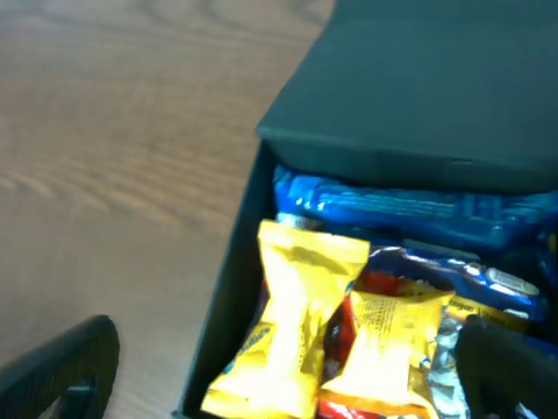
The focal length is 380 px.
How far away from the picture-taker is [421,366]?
192 mm

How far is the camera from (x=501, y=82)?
25.4cm

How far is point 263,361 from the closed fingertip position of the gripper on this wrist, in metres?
0.124

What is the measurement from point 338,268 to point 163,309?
7.00 inches

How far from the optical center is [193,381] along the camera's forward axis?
217 mm

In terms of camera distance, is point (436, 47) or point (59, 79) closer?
point (436, 47)

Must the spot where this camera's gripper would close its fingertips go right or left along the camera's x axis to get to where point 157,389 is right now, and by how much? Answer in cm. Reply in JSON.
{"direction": "left", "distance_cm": 9.8}

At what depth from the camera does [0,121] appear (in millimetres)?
463

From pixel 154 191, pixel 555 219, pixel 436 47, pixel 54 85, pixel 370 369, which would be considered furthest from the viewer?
pixel 54 85

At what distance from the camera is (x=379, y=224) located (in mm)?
237

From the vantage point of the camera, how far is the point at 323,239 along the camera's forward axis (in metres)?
0.221

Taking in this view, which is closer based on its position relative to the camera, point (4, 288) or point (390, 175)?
point (390, 175)

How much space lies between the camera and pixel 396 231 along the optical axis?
23.3 cm

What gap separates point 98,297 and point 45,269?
0.239 feet

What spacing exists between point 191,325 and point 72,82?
33.1 centimetres

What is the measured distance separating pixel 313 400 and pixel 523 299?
12.6cm

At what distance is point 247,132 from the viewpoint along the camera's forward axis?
1.159ft

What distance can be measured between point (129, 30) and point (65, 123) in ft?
0.439

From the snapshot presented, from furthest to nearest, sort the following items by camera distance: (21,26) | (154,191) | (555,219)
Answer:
(21,26) > (154,191) > (555,219)

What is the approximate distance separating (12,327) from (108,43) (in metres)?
0.329

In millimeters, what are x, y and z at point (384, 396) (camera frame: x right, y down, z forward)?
(54, 95, 191)

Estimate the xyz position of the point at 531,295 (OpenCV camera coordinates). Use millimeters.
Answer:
(132, 45, 194)

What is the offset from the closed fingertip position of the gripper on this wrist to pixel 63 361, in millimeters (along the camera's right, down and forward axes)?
(-42, -5, -22)

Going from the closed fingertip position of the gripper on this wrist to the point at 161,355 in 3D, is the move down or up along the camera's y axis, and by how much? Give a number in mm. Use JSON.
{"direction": "down", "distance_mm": 85}

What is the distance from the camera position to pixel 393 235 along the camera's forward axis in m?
0.229

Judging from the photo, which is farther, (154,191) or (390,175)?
(154,191)

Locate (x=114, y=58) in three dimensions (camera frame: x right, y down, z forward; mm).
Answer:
(-192, -176, 440)
